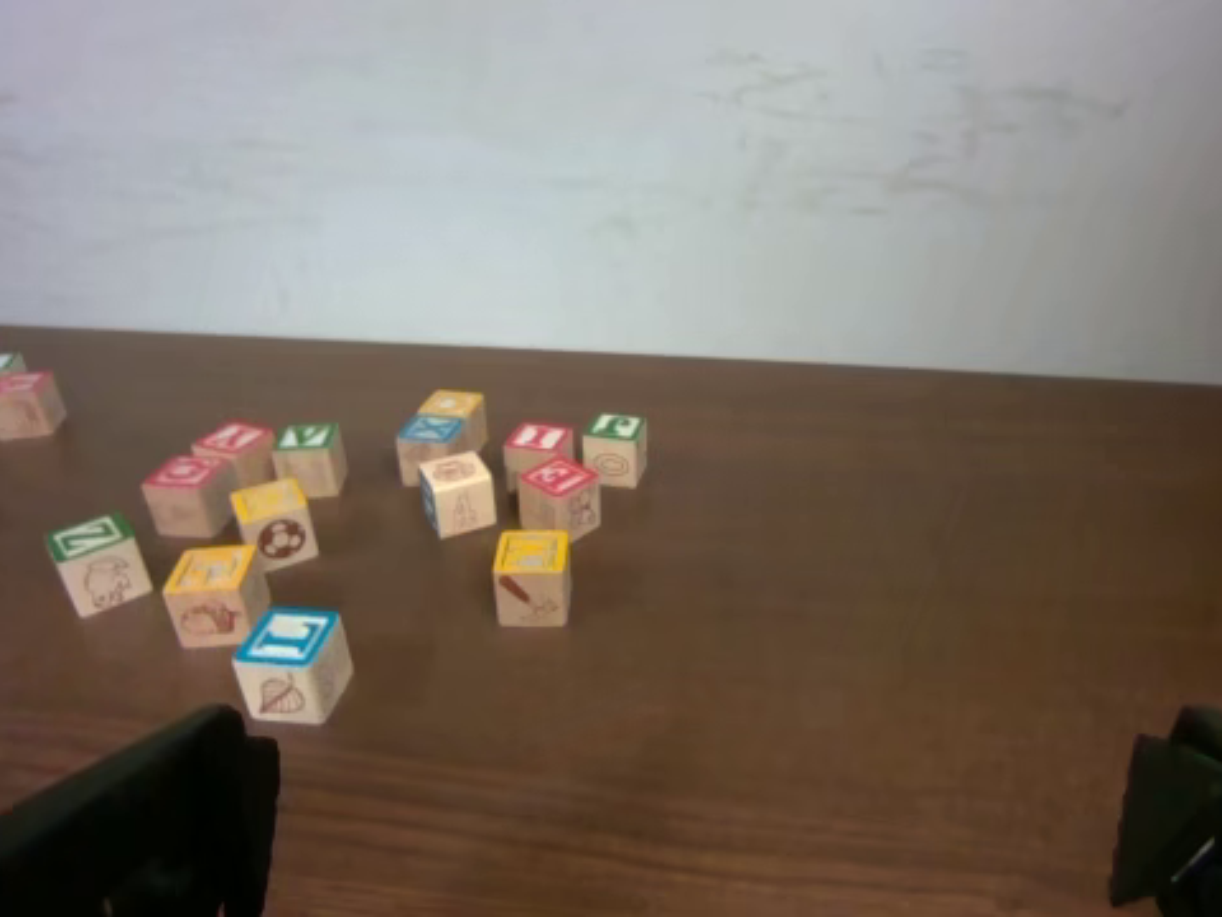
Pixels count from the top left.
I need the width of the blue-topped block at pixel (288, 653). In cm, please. I'd put it at 4.3 cm.
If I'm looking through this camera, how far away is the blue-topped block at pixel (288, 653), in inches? It's roughly 12.1 in from the lens.
